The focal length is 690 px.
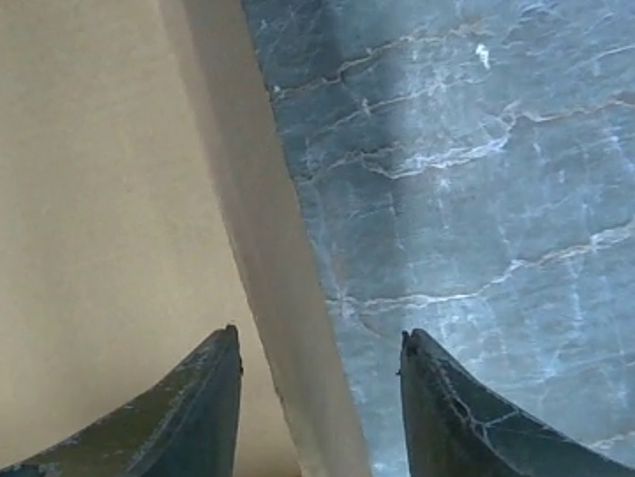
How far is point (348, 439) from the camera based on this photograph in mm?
187

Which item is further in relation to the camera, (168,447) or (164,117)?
(164,117)

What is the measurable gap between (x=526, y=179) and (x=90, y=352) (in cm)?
13.5

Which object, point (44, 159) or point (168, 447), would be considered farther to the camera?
point (44, 159)

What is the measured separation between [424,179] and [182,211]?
0.066 meters

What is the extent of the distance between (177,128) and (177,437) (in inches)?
4.30

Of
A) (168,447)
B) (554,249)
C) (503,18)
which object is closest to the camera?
(168,447)

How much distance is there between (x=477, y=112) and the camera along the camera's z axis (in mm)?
181

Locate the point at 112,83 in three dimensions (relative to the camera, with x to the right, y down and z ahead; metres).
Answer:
(-0.052, -0.039, 0.178)

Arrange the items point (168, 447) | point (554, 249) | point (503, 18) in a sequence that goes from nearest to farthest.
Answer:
point (168, 447) < point (503, 18) < point (554, 249)

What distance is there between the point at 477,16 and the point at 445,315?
0.083 m

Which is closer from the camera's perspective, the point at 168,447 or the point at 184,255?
the point at 168,447

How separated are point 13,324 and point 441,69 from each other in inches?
5.55

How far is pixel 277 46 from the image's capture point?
17.7 cm

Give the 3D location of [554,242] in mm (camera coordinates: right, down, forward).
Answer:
(67, 1, 194)

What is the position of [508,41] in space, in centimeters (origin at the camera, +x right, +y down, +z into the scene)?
(4.8, -5.0, 17.5)

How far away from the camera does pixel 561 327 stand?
20.2cm

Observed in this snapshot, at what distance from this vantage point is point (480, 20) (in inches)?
6.84

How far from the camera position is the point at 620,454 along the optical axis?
0.218m

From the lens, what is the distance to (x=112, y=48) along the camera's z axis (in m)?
0.175

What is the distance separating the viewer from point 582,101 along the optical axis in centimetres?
18.0

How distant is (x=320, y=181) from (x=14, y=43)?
0.278ft

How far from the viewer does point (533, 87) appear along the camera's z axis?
179 mm
